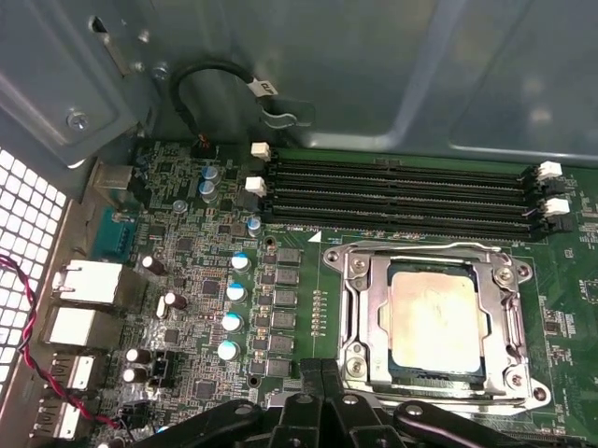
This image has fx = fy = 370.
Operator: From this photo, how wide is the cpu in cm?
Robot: 4.6
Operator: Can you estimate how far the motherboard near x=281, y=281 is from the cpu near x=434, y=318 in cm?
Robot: 7.1
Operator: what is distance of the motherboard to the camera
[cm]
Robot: 17.4
